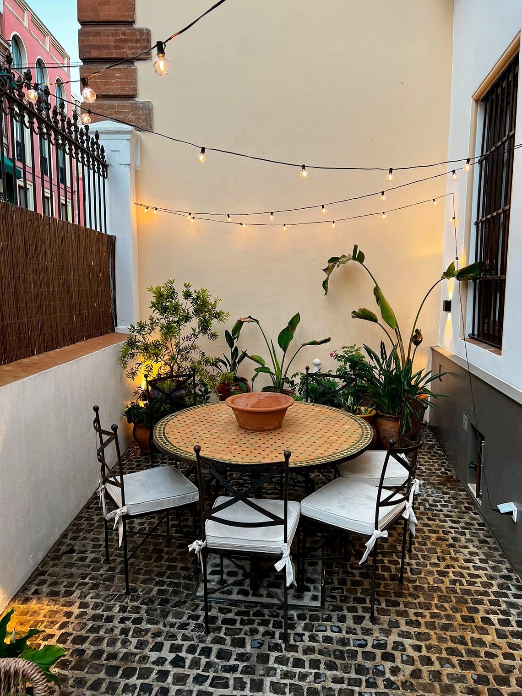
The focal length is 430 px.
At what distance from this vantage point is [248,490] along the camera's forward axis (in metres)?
2.09

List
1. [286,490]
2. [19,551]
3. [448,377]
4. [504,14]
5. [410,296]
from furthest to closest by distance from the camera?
[410,296], [448,377], [504,14], [19,551], [286,490]

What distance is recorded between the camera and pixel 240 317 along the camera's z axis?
551 cm

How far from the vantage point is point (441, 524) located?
319cm

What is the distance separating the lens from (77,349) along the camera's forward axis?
369 cm

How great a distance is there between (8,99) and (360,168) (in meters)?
3.73

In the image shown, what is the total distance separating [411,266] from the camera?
208 inches

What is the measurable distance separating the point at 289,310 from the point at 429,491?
2676mm

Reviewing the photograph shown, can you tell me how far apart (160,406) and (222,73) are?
3920 mm

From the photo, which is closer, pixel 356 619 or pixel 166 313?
pixel 356 619

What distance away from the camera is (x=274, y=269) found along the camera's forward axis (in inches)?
213

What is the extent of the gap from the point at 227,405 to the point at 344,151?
3709 millimetres

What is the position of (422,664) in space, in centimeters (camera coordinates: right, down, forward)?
(74, 145, 200)

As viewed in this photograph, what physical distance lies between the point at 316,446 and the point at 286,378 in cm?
273

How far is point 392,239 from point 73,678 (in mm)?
4977

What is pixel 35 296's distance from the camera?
125 inches

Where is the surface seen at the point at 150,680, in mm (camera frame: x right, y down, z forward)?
(-488, 1471, 1924)

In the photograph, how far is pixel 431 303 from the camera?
17.5 feet

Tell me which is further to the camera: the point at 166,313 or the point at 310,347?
the point at 310,347

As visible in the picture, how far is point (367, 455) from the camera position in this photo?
3129mm

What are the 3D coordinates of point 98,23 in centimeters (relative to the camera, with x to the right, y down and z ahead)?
(-188, -376, 503)

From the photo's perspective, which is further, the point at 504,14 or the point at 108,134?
the point at 108,134

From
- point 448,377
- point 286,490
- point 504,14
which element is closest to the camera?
point 286,490
